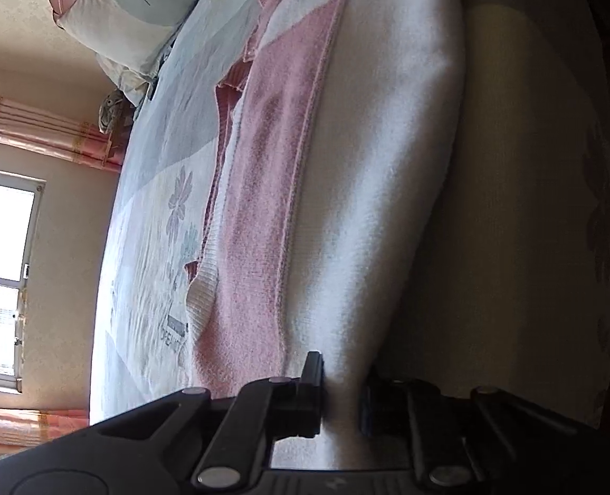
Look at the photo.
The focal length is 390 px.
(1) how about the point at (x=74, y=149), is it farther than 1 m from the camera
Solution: Yep.
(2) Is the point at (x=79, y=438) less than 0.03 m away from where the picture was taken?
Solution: Nope.
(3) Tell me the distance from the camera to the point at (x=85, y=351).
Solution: The depth is 2.30 m.
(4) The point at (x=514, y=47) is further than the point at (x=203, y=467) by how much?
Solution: The point at (x=514, y=47) sits 0.05 m further back.
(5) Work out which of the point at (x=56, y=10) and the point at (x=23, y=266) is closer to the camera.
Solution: Should be the point at (x=56, y=10).
